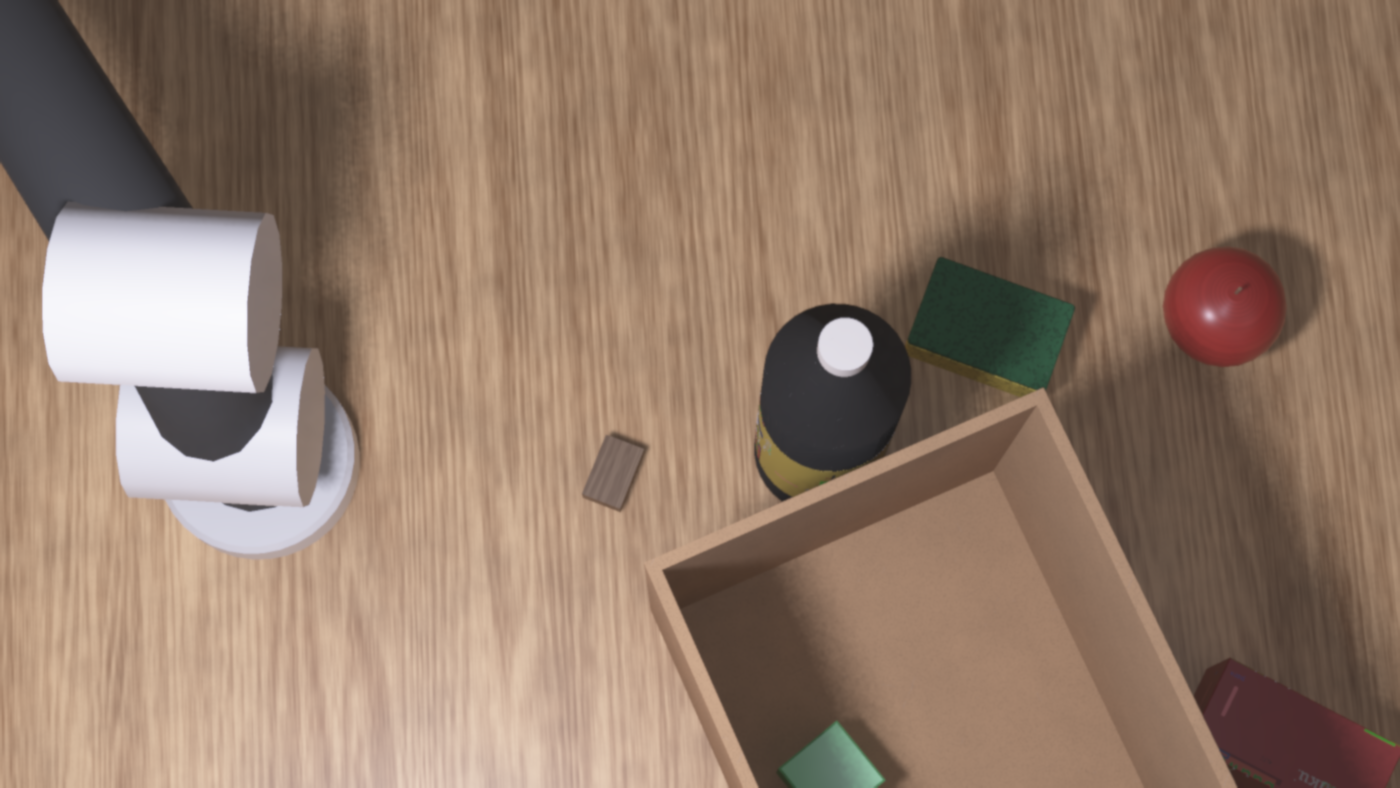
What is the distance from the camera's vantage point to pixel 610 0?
1730 mm

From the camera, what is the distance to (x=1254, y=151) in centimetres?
170.7

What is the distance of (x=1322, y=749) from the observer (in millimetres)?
1543

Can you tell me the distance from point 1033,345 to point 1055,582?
0.527ft

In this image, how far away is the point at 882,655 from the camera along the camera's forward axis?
1628 millimetres

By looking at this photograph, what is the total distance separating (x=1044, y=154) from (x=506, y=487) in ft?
1.456

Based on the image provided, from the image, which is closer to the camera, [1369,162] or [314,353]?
[314,353]

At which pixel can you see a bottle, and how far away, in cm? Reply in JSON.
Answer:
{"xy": [828, 397], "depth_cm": 139.1}

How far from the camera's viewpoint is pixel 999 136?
67.26 inches

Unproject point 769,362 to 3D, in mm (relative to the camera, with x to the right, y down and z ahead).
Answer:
(41, -19, 1429)

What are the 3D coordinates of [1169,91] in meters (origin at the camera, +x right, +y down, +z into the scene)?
(0.332, -0.214, 1.716)

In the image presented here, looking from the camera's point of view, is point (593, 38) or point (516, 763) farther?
point (593, 38)

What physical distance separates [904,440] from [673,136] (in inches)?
10.63

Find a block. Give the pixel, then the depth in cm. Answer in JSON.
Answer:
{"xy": [613, 473], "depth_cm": 164.0}

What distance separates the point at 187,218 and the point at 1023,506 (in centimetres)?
59.5

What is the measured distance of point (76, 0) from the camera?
1729mm

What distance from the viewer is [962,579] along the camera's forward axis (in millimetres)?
1639

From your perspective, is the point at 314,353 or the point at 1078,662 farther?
the point at 1078,662

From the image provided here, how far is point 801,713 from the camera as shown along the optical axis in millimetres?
1619
